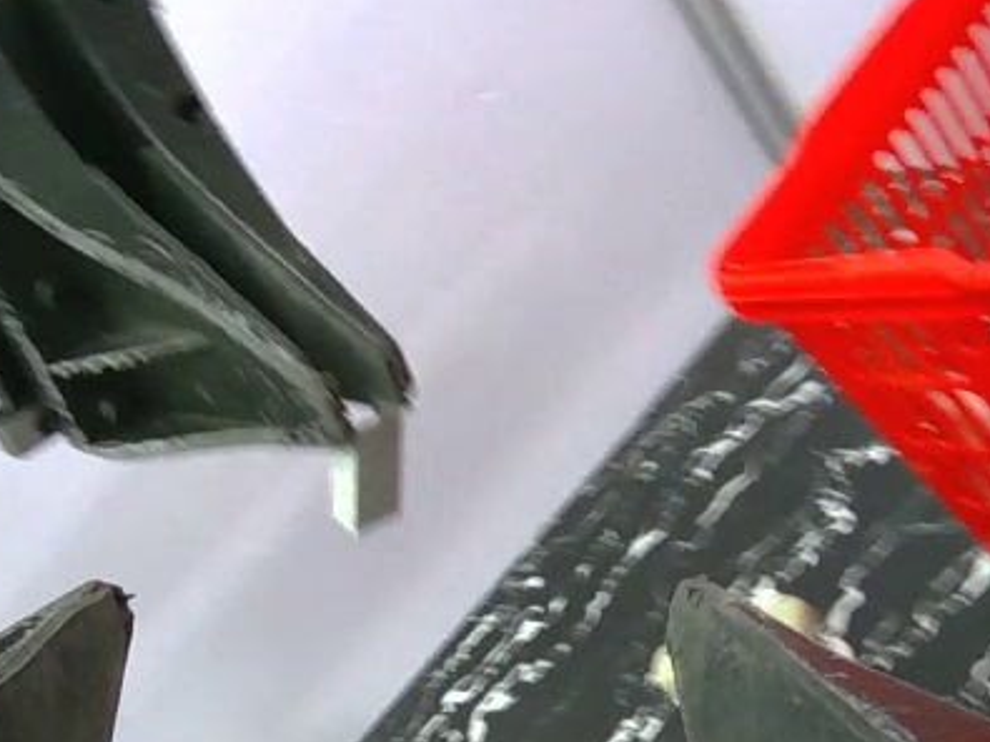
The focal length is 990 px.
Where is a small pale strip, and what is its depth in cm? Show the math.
Position in the image: (372, 467)
Edges: (332, 472), (402, 472)
Size in the image = 402 - 332 = 70 px
Actual size ≈ 1.4 cm
Depth = focal length · actual size / size in the image = 990 · 1.4 / 70 = 19.8 cm
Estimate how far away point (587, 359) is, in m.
0.851
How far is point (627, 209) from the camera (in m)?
0.836
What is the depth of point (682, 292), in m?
0.875
